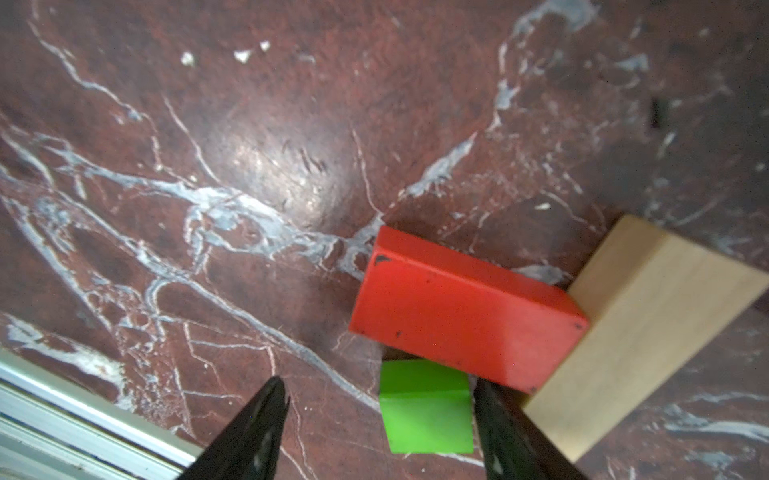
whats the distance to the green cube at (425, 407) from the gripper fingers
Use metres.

About 0.016 metres.

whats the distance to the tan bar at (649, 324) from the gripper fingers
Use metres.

About 0.080 metres.

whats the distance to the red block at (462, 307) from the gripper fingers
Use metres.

About 0.044 metres.

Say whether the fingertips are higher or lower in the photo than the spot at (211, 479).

Higher.

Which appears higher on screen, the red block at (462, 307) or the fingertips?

The red block at (462, 307).

